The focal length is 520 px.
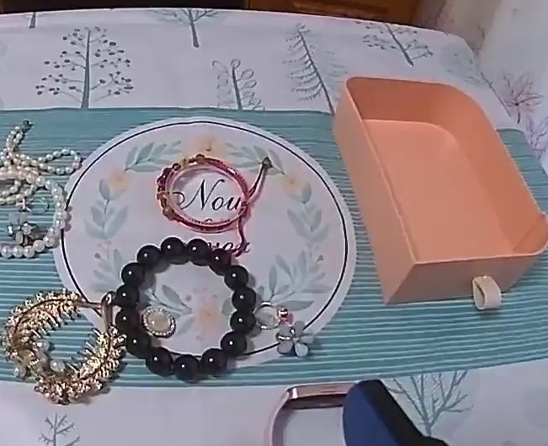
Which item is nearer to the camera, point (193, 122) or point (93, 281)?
point (93, 281)

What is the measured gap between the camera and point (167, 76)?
0.43 metres

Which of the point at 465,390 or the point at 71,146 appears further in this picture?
the point at 71,146

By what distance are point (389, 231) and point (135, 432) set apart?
0.649 feet

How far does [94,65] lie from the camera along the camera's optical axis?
42.9 cm

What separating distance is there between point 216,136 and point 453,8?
26.05 inches

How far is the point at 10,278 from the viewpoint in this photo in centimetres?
29.1

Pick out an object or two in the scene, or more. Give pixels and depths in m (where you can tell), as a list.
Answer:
- round printed emblem [204, 225]: 0.339 m
- pearl necklace [16, 204]
- black bead bracelet [187, 318]
- small flower charm [298, 339]: 0.306 m

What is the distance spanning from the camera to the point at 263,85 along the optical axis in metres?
0.45

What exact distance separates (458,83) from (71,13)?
41.5cm

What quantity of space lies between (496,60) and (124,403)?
0.72 m

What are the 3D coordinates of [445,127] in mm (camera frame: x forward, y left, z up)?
(454, -161, 85)

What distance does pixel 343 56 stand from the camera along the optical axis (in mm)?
502

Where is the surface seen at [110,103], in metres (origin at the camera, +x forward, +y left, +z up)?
(0.401, 0.131, 0.100)

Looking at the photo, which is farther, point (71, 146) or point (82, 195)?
point (71, 146)

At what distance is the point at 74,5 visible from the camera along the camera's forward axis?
90.7 cm

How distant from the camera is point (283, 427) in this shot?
0.893 ft

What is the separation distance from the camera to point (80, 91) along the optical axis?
404 mm
